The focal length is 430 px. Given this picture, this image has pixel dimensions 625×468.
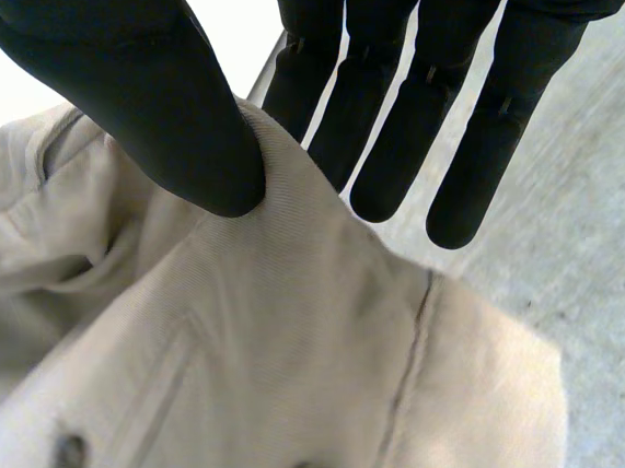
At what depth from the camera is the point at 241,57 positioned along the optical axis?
87.6 centimetres

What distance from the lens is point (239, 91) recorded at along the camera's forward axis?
2.975 ft

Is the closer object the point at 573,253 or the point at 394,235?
the point at 573,253

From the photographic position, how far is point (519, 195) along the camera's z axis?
577 mm

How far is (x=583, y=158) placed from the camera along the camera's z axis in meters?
0.53

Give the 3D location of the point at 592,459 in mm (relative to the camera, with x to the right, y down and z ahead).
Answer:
(335, 270, 505)

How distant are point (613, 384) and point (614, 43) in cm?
41.2

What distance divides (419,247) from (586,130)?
270 mm

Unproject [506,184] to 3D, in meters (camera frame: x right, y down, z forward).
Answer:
(0.267, -0.069, 0.589)

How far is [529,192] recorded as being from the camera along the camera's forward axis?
0.57m

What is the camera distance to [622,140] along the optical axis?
0.51m

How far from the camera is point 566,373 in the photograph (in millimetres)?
529

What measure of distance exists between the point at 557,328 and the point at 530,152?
0.763 feet

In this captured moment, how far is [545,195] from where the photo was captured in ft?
1.82

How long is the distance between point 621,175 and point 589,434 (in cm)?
31.4

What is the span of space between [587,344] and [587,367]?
0.03m

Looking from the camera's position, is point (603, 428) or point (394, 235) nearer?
point (603, 428)

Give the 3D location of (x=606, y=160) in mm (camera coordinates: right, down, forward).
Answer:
(358, -90, 515)

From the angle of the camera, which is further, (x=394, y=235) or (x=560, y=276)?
(x=394, y=235)

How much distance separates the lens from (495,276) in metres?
0.59

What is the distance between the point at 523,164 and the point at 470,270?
163 mm
